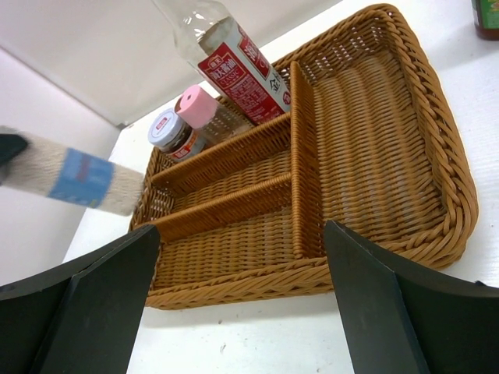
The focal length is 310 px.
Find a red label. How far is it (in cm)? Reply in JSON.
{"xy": [224, 69], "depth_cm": 30.3}
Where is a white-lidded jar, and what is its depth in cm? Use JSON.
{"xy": [170, 134], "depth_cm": 41.5}
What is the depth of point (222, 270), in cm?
35.9
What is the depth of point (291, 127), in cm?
31.5
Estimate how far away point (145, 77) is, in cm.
75.2
